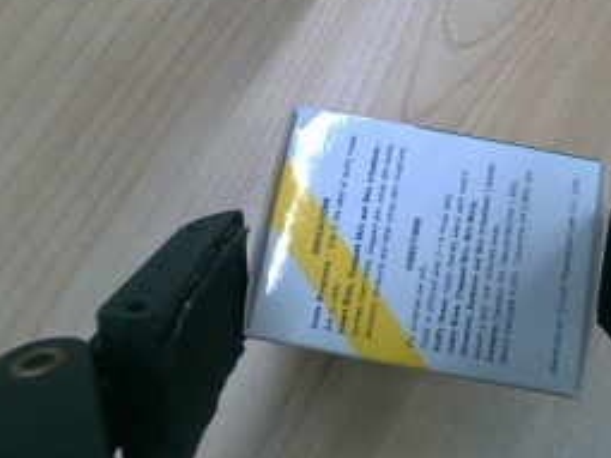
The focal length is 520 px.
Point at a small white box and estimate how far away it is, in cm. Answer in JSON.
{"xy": [430, 252], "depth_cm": 8.3}
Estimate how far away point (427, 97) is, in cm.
15.0
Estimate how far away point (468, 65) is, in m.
0.153
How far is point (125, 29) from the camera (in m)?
0.152
